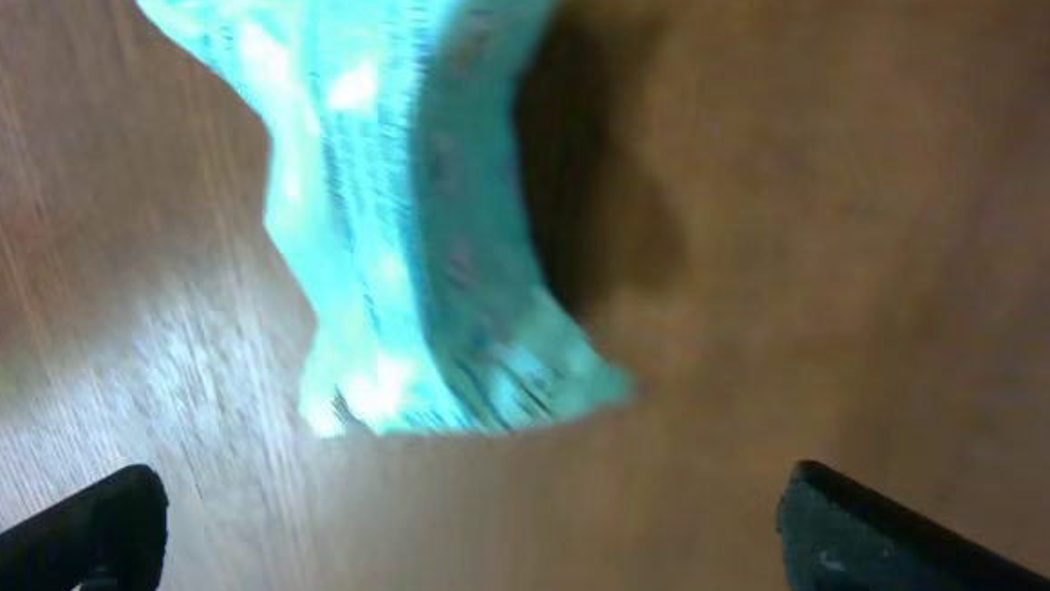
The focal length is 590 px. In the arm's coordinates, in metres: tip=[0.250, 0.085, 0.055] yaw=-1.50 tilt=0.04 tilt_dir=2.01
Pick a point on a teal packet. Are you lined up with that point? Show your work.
Teal packet: at (371, 53)
Spot straight below the gripper: (494, 415)
Gap right in the picture ≈ -0.017 m
Gap up in the picture ≈ 0.065 m
Picture right, in the arm's axes = (cos(yaw), sin(yaw)) = (cos(-1.50), sin(-1.50)) = (0.071, -0.997)
Picture up, in the arm's axes = (-sin(yaw), cos(yaw)) = (0.997, 0.071)
Move = gap right × picture right + gap up × picture up = -0.017 × (0.071, -0.997) + 0.065 × (0.997, 0.071) = (0.064, 0.022) m
Goal = tip + move = (0.250, 0.085) + (0.064, 0.022) = (0.314, 0.107) m
Distance to move = √(0.064² + 0.022²) = 0.068 m
Lined up (within 0.02 m)? 0.068 ≥ 0.02, so no
